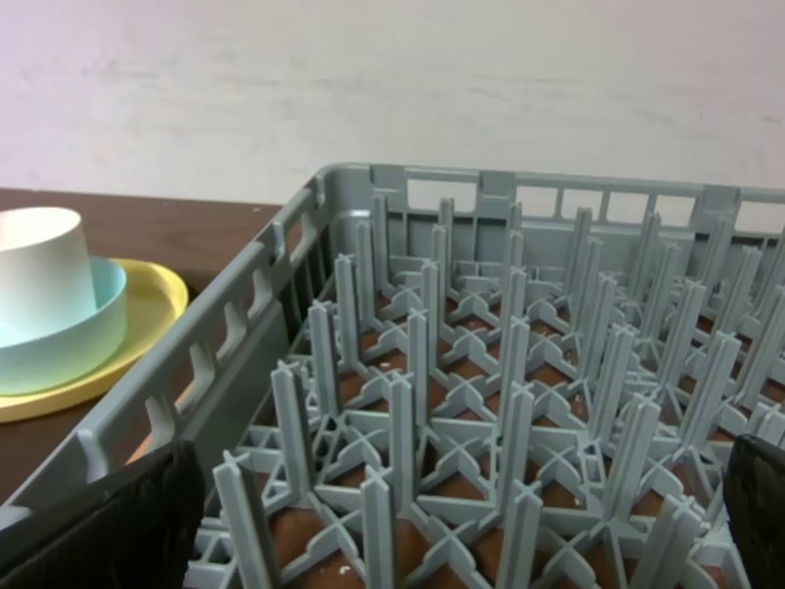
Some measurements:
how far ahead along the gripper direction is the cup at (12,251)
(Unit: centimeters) 21.5
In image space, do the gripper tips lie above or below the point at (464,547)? above
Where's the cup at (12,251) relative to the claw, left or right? left
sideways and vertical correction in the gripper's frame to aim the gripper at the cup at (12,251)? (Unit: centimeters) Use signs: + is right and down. -25.8, 3.4
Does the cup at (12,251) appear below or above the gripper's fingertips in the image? above
